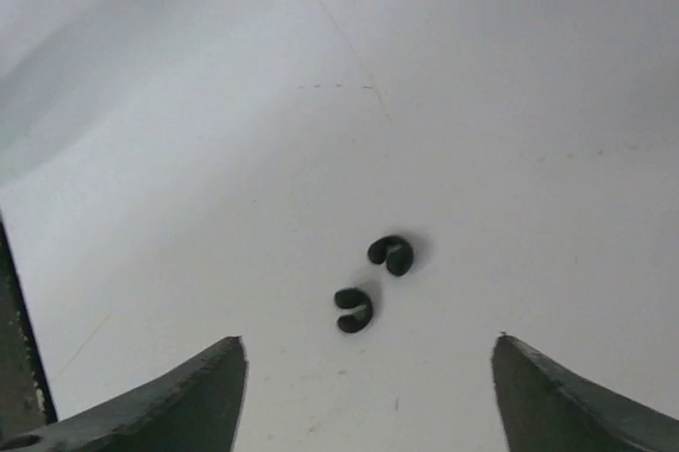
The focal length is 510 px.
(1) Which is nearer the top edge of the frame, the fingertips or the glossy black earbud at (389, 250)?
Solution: the glossy black earbud at (389, 250)
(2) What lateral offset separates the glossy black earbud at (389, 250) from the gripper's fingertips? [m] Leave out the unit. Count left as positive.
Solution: -0.011
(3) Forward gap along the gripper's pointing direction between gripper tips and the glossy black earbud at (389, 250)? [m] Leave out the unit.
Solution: 0.124
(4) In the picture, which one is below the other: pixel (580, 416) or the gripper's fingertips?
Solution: pixel (580, 416)
